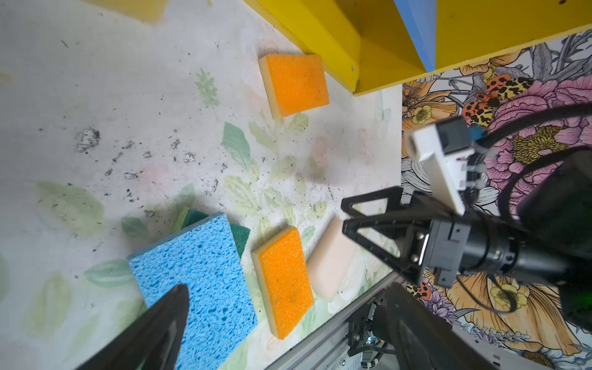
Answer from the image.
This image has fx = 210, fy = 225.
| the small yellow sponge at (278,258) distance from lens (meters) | 0.255 |
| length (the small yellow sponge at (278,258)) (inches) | 4.7 |
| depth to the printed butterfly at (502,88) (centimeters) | 58.6 |
